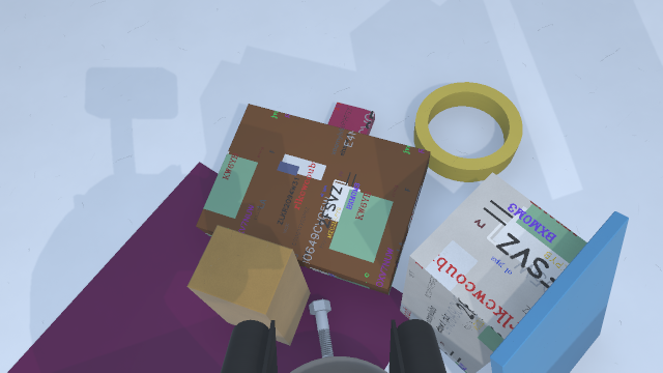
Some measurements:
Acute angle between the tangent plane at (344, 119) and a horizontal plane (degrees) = 0
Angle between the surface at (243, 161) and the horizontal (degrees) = 8
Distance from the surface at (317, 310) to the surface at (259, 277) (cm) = 10.0
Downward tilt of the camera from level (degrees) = 63
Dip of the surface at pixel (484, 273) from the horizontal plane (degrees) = 0
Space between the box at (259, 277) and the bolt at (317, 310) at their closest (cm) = 0.4
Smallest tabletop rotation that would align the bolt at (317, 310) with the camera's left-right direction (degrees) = 80
